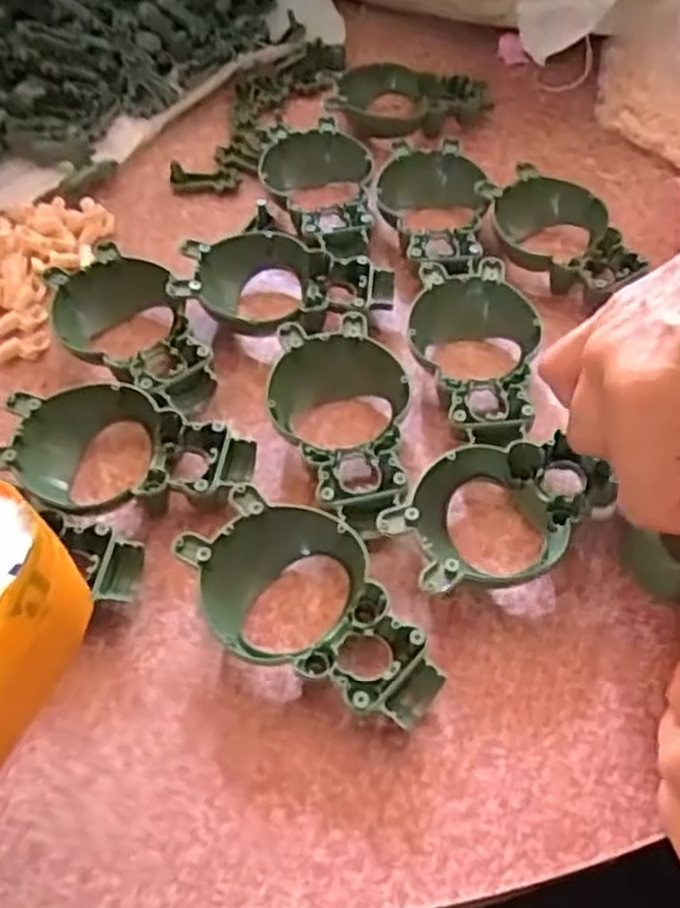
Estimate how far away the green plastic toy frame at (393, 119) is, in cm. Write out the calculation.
Endpoints: (327, 100), (491, 100)
Physical size ≈ 10.0 cm
Size in pixels = 491 - 327 = 164 px
Focal length ≈ 790 px
Depth = focal length * physical size / size in pixels = 790 * 10.0 / 164 = 48.2 cm
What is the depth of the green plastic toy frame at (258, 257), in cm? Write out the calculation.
Endpoints: (172, 284), (393, 283)
Physical size ≈ 10.8 cm
Size in pixels = sqrt((393 - 172)^2 + (284 - 283)^2) = 221 px
Depth = focal length * physical size / size in pixels = 790 * 10.8 / 221 = 38.6 cm
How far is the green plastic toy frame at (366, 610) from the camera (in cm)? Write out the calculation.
Endpoints: (175, 550), (444, 676)
Physical size ≈ 10.8 cm
Size in pixels = sqrt((444 - 175)^2 + (676 - 550)^2) = 297 px
Depth = focal length * physical size / size in pixels = 790 * 10.8 / 297 = 28.7 cm
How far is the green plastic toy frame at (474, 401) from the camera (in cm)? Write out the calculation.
Endpoints: (487, 256), (487, 443)
Physical size ≈ 8.5 cm
Size in pixels = 443 - 256 = 187 px
Depth = focal length * physical size / size in pixels = 790 * 8.5 / 187 = 35.9 cm
